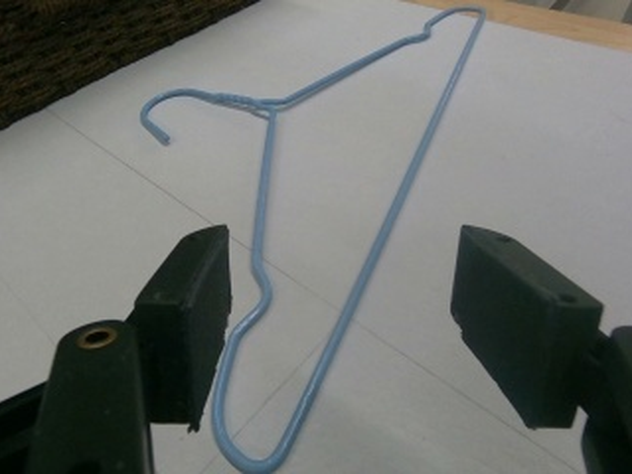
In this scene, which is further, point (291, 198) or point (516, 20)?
point (516, 20)

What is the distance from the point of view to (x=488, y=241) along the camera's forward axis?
0.093 meters

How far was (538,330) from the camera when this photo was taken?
0.240ft

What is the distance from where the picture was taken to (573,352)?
2.80 inches

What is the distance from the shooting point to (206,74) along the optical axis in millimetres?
335

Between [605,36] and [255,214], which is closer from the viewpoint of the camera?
[255,214]

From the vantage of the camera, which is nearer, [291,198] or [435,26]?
[291,198]

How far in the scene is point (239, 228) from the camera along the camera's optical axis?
0.736 feet

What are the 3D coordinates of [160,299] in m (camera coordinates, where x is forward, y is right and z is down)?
(0.068, -0.025, 0.010)

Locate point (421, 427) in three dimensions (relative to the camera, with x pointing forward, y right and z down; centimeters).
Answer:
(15.5, 3.8, 6.8)

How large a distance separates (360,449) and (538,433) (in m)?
0.062

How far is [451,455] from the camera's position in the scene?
14.8 cm

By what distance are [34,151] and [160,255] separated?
0.478 ft

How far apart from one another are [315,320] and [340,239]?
0.047 meters

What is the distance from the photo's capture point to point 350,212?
227 mm

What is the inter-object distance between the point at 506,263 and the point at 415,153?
18.3 centimetres

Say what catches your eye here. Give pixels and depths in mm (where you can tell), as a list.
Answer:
- white sheet (577, 149): 250 mm
- lone hanger (350, 198)

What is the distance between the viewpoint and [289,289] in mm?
197
